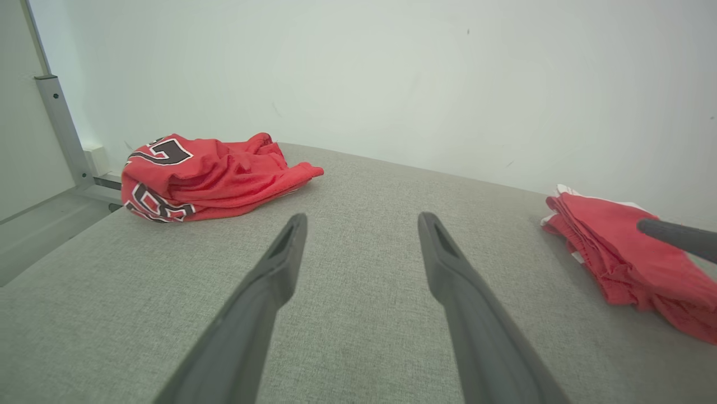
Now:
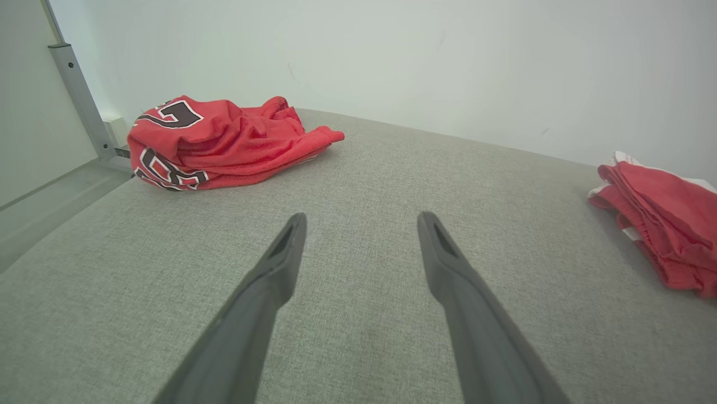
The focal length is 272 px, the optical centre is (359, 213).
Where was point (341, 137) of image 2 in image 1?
[321, 172]
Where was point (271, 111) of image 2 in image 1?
[255, 147]
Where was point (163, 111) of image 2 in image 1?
[155, 148]
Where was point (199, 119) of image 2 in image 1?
[189, 156]
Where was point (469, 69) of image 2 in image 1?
[438, 110]
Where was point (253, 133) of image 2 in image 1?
[239, 169]
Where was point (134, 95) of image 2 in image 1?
[118, 125]
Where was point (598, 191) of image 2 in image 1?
[548, 219]
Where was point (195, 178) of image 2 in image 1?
[182, 211]
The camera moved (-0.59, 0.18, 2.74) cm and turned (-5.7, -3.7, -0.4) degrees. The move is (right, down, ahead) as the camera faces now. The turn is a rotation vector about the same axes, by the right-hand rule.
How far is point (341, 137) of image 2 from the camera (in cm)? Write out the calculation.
In image 1: (321, 172)
Lens distortion: small
Corrected for the turn = (321, 172) rotated by (5.7, 3.7, 0.4) degrees = (339, 144)
Parallax in y = 144 - 137 = 7 px, too small to triangulate
Estimated depth: about 31.0 cm
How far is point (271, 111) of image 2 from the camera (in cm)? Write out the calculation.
In image 1: (255, 147)
Lens distortion: small
Corrected for the turn = (255, 147) rotated by (5.7, 3.7, 0.4) degrees = (273, 119)
Parallax in y = 119 - 111 = 8 px, too small to triangulate
Estimated depth: about 42.3 cm
